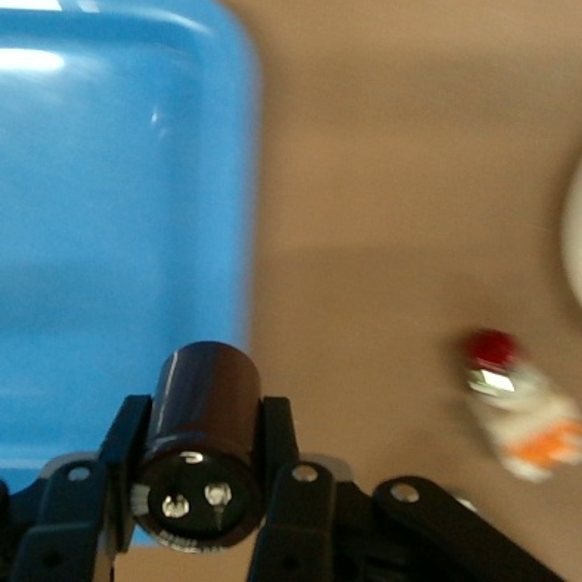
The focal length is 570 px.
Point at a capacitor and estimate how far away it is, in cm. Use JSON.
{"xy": [195, 492], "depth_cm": 12.2}
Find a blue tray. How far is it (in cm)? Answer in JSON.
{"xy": [11, 157], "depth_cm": 25.7}
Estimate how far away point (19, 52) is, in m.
0.244
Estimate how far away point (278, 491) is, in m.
0.111
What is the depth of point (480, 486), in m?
0.324
